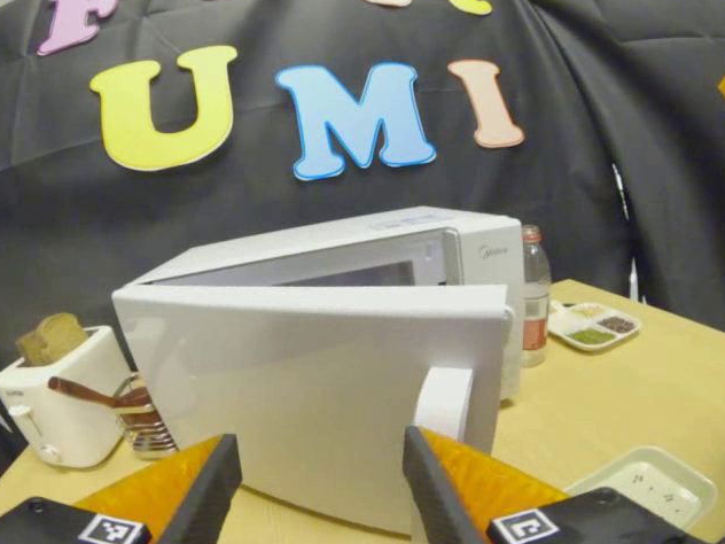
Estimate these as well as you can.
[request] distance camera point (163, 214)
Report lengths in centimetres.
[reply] 66.1 centimetres
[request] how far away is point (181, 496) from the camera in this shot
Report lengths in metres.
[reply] 0.081 metres
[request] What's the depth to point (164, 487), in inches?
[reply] 3.3 inches
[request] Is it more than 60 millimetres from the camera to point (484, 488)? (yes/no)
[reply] yes
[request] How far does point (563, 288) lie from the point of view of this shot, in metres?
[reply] 0.819 metres
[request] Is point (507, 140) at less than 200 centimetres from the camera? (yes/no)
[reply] yes
